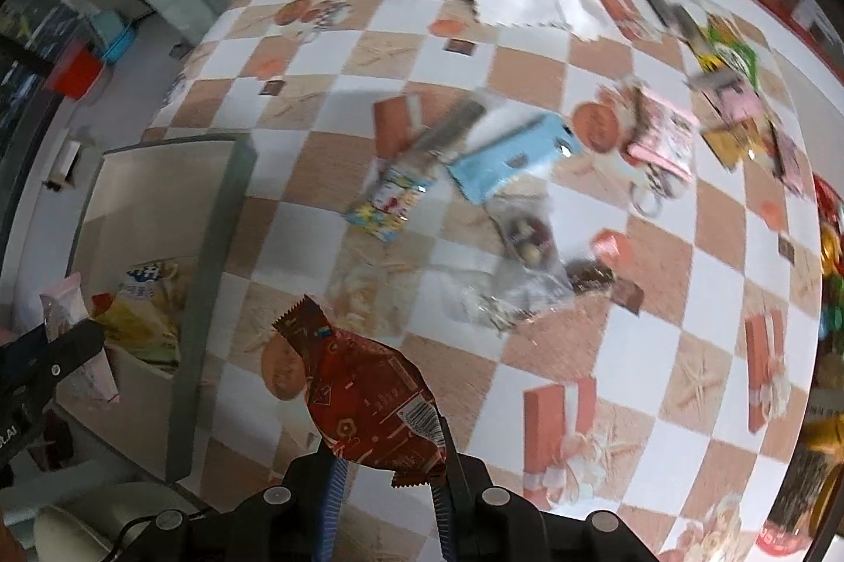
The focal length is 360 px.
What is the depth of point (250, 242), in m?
0.272
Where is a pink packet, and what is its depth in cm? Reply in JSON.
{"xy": [665, 134], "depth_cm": 18.8}
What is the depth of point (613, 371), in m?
0.209
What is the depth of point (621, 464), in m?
0.201
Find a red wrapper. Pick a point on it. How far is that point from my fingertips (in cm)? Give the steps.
Where the fingertips would meet: pixel (388, 430), depth ~ 12.9 cm
Red wrapper: pixel (369, 400), depth ~ 8.9 cm
Ahead = object depth - fingertip depth = 8.9 - 12.9 = -4.0 cm
Right of the fingertips ~ -0.5 cm
Down from the fingertips ~ -1.9 cm
Distance = sqrt(ahead**2 + right**2 + down**2) = sqrt((-4.0)**2 + (-0.5)**2 + (-1.9)**2) = 4.5 cm
